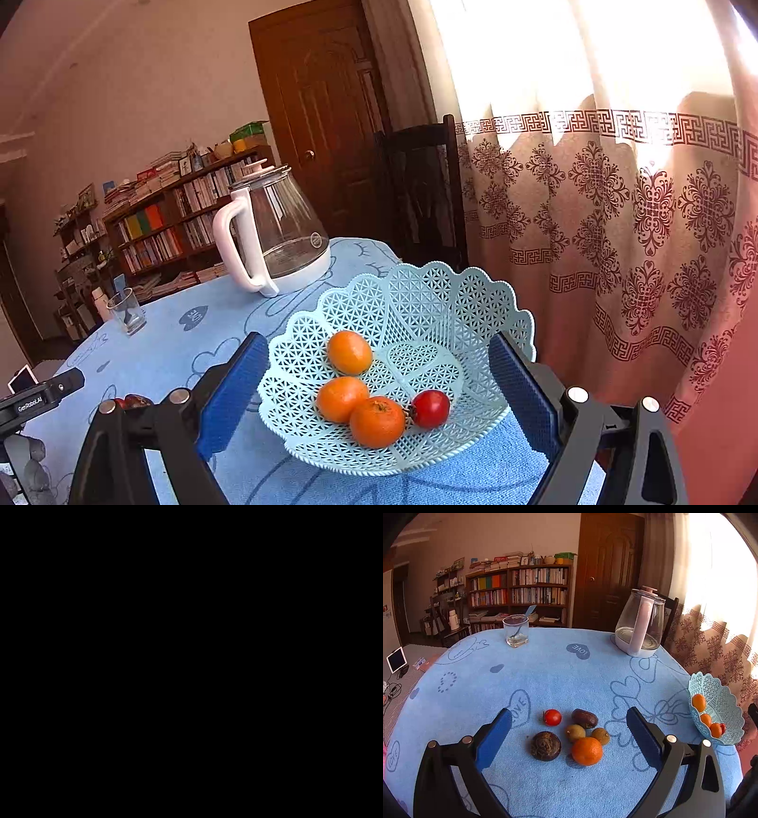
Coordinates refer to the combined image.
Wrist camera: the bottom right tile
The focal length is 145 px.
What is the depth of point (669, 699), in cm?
25.7
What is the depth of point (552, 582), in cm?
154.9
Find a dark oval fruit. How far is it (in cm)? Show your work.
Pixel: (584, 718)
Edges: (571, 712), (597, 725)
Apparent span = √((597 - 571)² + (725 - 712)²) = 29 px
Real span ≈ 4.1 cm
Depth = focal length · real span / apparent span = 145 · 4.1 / 29 = 20.5 cm
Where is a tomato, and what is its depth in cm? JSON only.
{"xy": [552, 717], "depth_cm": 19.8}
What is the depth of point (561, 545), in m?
1.343
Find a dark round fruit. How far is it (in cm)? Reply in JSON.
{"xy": [546, 746], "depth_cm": 15.8}
